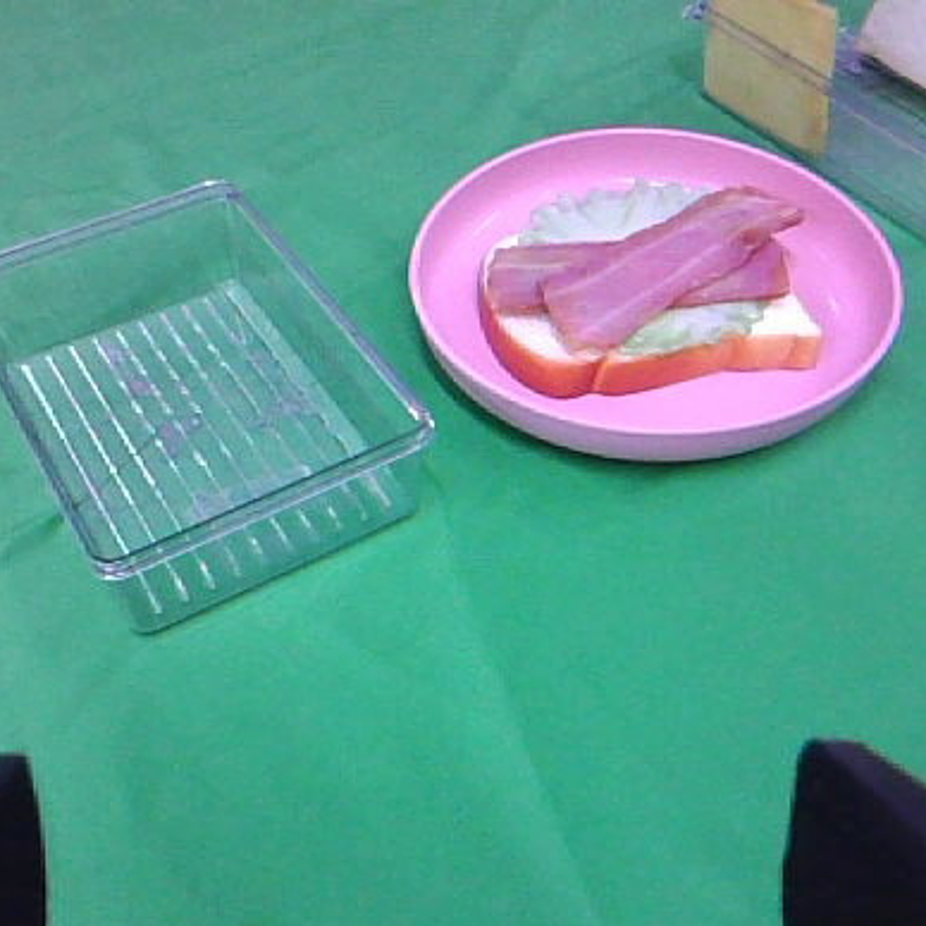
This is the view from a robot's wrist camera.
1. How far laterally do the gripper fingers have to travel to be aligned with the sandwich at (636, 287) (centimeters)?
Right: 10.3 centimetres
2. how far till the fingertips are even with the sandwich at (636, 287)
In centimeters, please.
40.6 centimetres
